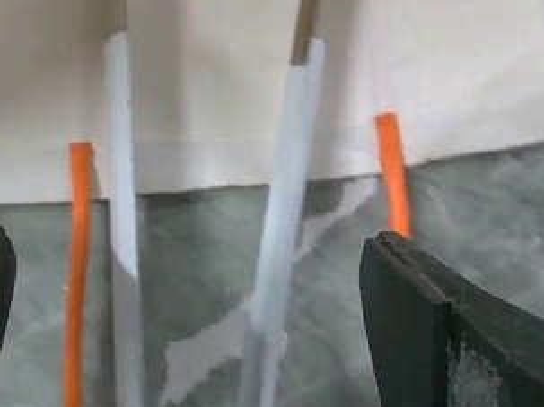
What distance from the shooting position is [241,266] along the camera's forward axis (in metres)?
0.19

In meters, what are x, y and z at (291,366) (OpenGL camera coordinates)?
(0.004, -0.037, -0.183)

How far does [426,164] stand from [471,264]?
0.086 ft

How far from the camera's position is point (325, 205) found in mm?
191

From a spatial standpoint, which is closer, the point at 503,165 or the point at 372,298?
the point at 372,298

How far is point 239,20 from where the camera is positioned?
7.79 inches

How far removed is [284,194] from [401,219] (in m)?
0.03

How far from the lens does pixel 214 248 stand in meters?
0.19

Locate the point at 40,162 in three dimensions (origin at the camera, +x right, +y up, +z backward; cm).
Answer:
(-5.8, 1.0, -19.0)

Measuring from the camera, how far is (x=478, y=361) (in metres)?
0.09

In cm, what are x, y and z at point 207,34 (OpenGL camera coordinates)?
(-1.7, 4.3, -19.7)

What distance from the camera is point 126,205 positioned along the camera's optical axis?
189mm

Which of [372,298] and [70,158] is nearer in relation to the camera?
[372,298]

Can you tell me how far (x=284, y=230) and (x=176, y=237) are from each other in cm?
2.6

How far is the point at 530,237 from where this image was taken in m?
0.19

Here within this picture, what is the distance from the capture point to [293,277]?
187mm

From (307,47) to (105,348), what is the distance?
89 mm

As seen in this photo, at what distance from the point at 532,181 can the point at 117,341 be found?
0.11 meters

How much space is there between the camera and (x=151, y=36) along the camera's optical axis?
197mm

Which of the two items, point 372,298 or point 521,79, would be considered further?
point 521,79

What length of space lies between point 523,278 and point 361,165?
46 mm
